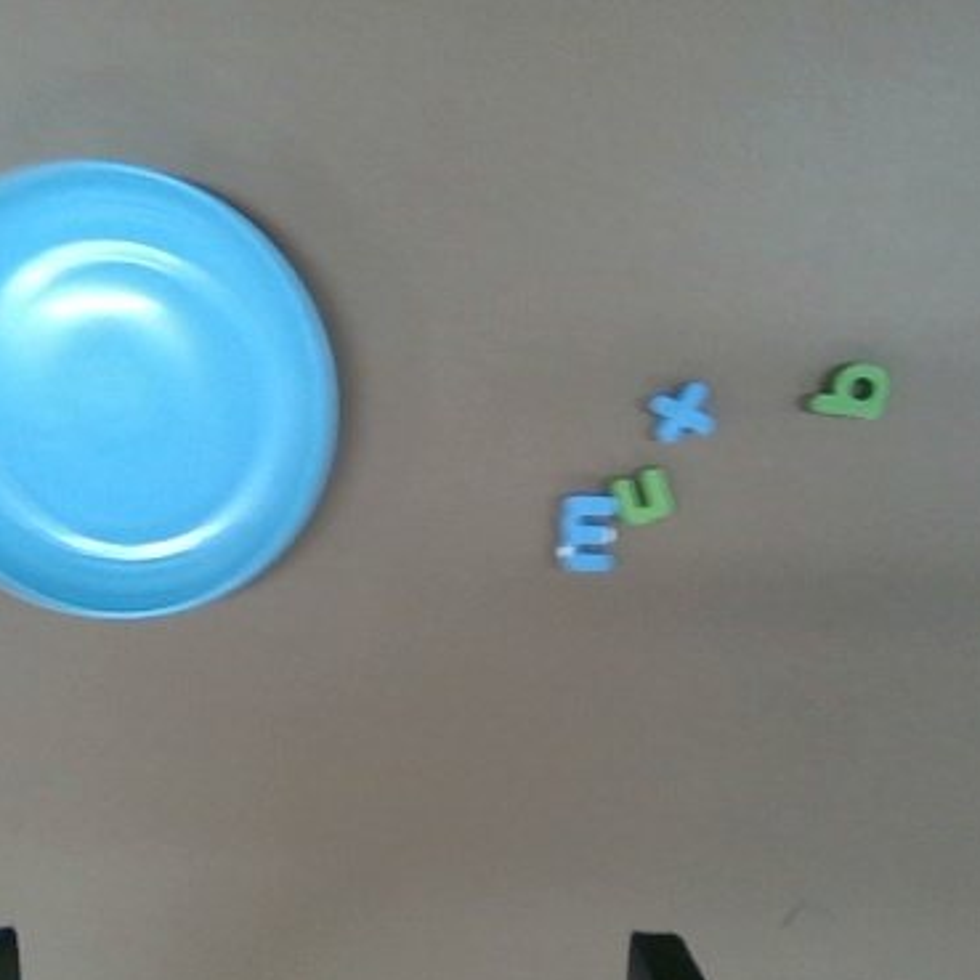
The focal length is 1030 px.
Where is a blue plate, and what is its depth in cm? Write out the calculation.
Position in the image: (104, 391)
Edge pixels: (106, 163), (106, 614)
Size in pixels = 614 - 163 = 451 px
Real size ≈ 19.7 cm
Distance from the camera = focal length * real size / size in pixels = 1030 * 19.7 / 451 = 45.0 cm
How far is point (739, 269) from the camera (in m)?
0.457
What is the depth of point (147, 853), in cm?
55.0
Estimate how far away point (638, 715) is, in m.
0.522
